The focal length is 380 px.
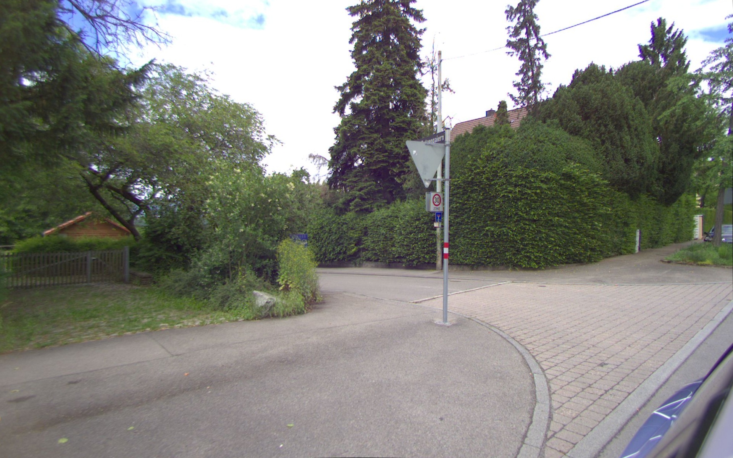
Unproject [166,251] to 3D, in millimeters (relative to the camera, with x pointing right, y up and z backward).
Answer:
(-7244, -973, -14057)

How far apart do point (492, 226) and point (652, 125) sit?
1032 cm

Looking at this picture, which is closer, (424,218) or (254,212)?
(254,212)

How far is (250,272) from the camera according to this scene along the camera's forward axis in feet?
24.3

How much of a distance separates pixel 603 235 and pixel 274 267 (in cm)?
1371

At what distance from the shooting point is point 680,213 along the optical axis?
24.2m

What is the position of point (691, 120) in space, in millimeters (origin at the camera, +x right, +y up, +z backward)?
(16360, 4961, -18798)

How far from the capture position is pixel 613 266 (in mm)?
13780

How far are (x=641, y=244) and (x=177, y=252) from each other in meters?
21.2

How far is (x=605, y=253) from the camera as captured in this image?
15701 mm

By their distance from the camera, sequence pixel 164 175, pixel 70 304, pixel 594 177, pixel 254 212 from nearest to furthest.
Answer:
pixel 254 212
pixel 70 304
pixel 164 175
pixel 594 177

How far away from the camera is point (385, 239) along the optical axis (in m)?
19.4

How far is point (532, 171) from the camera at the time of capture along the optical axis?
49.3 feet

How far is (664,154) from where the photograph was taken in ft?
63.2

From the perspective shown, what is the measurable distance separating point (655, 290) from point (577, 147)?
7.06 m

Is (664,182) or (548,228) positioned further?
(664,182)

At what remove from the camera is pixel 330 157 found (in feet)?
81.0

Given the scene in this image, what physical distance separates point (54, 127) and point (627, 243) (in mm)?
20436

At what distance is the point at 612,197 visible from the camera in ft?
51.6

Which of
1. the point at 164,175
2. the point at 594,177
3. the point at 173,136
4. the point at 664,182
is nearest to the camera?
the point at 164,175

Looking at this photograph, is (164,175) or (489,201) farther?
(489,201)

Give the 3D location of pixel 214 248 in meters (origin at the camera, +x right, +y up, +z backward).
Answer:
(-3.42, -0.53, -8.81)

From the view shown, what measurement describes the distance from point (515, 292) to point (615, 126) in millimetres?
9846
